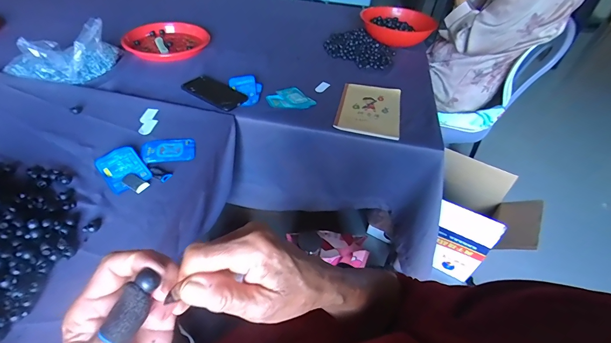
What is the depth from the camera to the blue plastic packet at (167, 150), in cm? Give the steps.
Edges: (140, 152), (195, 149)
Physical size across the line of sight ≈ 10.5 cm
Size in the image = √((195 - 140)² + (152 - 149)²) = 55 px
Focal length ≈ 320 px
Distance = focal length × physical size / size in the image = 320 × 10.5 / 55 = 61.1 cm
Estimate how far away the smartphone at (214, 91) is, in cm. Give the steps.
Edges: (181, 86), (248, 98)
Physical size across the line of sight ≈ 16.1 cm
Size in the image = √((248 - 181)² + (98 - 86)²) = 68 px
Distance = focal length × physical size / size in the image = 320 × 16.1 / 68 = 75.8 cm
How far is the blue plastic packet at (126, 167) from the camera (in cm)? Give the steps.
Edges: (111, 151), (139, 193)
Physical size across the line of sight ≈ 8.9 cm
Size in the image = √((139 - 111)² + (193 - 151)²) = 50 px
Distance = focal length × physical size / size in the image = 320 × 8.9 / 50 = 57.0 cm
